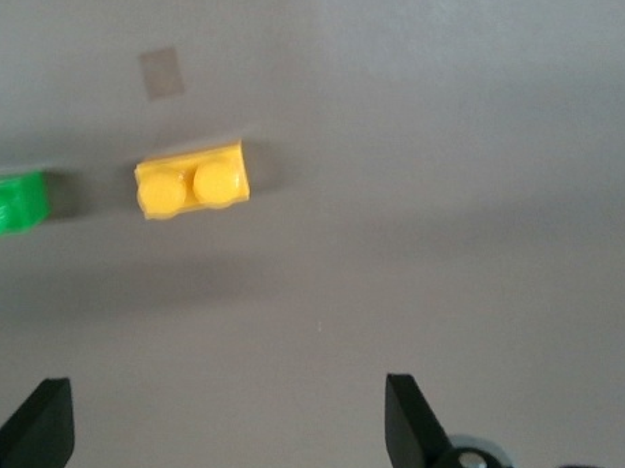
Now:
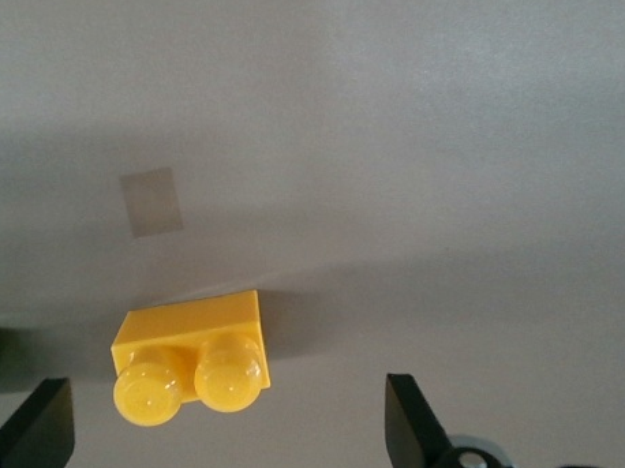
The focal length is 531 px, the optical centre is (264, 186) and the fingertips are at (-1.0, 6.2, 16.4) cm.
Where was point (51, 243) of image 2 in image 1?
[88, 105]
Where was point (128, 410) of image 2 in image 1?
[149, 201]
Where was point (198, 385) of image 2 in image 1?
[196, 187]
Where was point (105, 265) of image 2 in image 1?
[129, 121]
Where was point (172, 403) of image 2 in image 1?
[179, 197]
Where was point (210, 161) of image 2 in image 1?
[204, 42]
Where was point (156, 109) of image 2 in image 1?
[161, 4]
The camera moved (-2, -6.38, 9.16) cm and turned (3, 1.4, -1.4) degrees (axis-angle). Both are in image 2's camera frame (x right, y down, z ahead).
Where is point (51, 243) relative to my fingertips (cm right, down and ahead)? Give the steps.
Same point in image 1: (88, 105)
Lens distortion: small
Corrected for the turn = (88, 105) rotated by (-3, -1.4, 1.4) degrees = (76, 128)
Parallax in y = 128 − 243 = -115 px
Pixels from centre = 128 − 186 = -58 px
Depth = (focal length × move down − pixels from centre × move ahead) ÷ parallax = (531 × (-6.38) − (-58) × 9.16) ÷ (-115) = (-3387.78 − (-531.28)) ÷ (-115) = -2856.5 ÷ (-115) = 24.8 cm
Right of the camera = (x − centre x) × depth ÷ focal length = (51 − 264) × 24.8 ÷ 531 = -9.9 cm
Down from the camera = (y − centre y) × depth ÷ focal length = (243 − 186) × 24.8 ÷ 531 = 2.7 cm
Offset = (right, down, depth) − fingertips = (-9.9, 2.7, 24.8) − (-1.0, 6.2, 16.4) = (-8.9, -3.5, 8.4) cm
Would closing now pinch that exact spot? no
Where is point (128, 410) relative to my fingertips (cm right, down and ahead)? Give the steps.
Same point in image 1: (149, 201)
Lens distortion: small
Corrected for the turn = (149, 201) rotated by (-3, -1.4, 1.4) degrees = (134, 226)
Parallax in y = 226 − 410 = -184 px
Pixels from centre = 226 − 186 = 40 px
Depth = (focal length × move down − pixels from centre × move ahead) ÷ parallax = (531 × (-6.38) − 40 × 9.16) ÷ (-184) = (-3387.78 − 366.4) ÷ (-184) = -3754.18 ÷ (-184) = 20.4 cm
Right of the camera = (x − centre x) × depth ÷ focal length = (128 − 264) × 20.4 ÷ 531 = -5.2 cm
Down from the camera = (y − centre y) × depth ÷ focal length = (410 − 186) × 20.4 ÷ 531 = 8.6 cm
Offset = (right, down, depth) − fingertips = (-5.2, 8.6, 20.4) − (-1.0, 6.2, 16.4) = (-4.2, 2.4, 4.0) cm
Would closing now pinch that exact spot? no
